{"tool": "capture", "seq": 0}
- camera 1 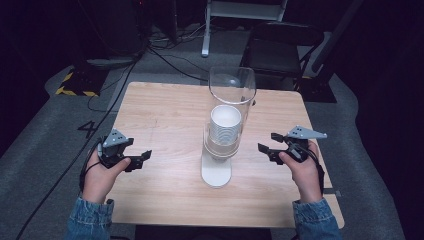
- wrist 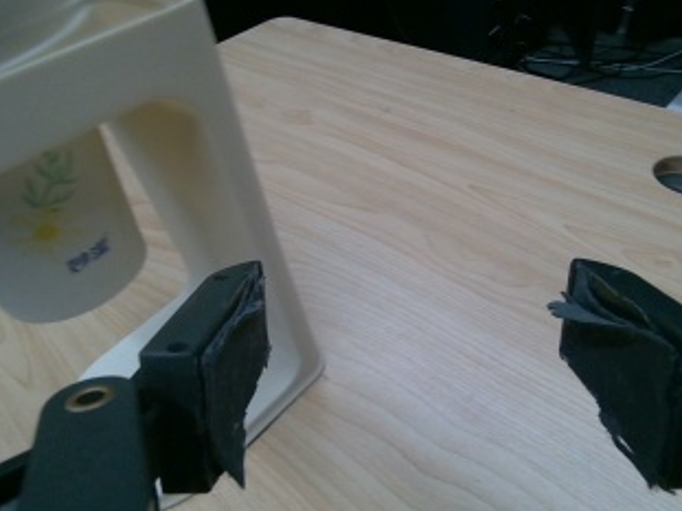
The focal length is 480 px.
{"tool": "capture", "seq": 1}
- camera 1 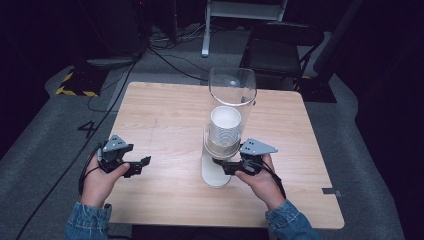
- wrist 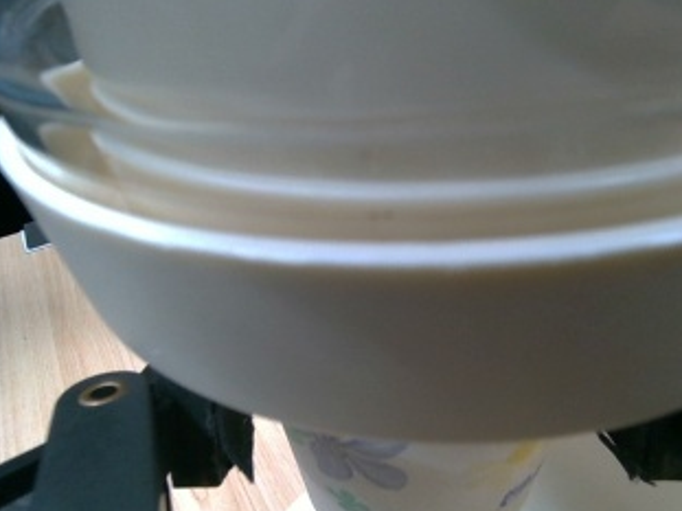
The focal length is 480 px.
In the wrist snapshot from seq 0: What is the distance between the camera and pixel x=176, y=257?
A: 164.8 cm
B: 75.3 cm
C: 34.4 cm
C
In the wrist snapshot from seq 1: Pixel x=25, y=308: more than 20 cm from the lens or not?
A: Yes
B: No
A
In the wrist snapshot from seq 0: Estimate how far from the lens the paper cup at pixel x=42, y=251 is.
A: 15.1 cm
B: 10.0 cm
A
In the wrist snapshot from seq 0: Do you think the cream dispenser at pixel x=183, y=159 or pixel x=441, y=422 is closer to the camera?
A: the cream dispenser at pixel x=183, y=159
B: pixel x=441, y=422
A
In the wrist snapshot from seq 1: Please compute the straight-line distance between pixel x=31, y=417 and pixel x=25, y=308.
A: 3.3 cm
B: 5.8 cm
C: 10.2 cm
C
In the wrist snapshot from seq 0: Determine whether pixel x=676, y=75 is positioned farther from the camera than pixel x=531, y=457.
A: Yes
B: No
A
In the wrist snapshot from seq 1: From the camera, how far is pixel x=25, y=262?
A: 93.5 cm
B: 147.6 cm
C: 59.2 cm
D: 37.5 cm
D
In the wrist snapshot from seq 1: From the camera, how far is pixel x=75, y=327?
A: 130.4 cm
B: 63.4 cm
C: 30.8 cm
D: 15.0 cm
C
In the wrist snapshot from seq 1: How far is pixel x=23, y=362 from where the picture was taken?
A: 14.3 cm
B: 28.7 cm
B
